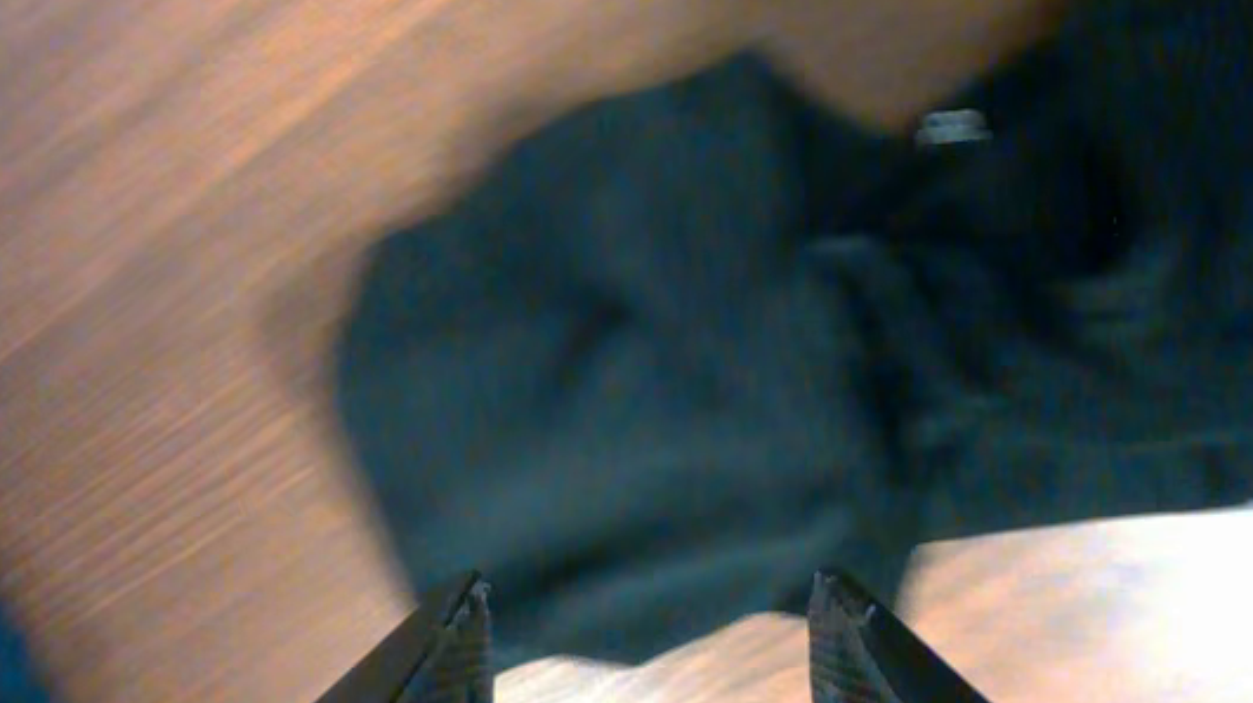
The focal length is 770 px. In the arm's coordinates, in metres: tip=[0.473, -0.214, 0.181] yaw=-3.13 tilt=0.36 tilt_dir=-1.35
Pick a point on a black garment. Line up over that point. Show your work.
Black garment: at (772, 345)
Going straight down, the gripper lands at: (690, 380)
Error right in the picture ≈ 0.028 m
Error up in the picture ≈ 0.013 m
Picture right, in the arm's axes = (cos(yaw), sin(yaw)) = (cos(-3.13), sin(-3.13)) = (-1.000, -0.012)
Picture up, in the arm's axes = (-sin(yaw), cos(yaw)) = (0.012, -1.000)
Move = error right × picture right + error up × picture up = 0.028 × (-1.000, -0.012) + 0.013 × (0.012, -1.000) = (-0.028, -0.013) m
Goal = tip + move = (0.473, -0.214) + (-0.028, -0.013) = (0.445, -0.227) m
Length of the move = √((-0.028)² + (-0.013)²) = 0.031 m
Lined up to begin with (within 0.02 m)? 0.031 ≥ 0.02, so no
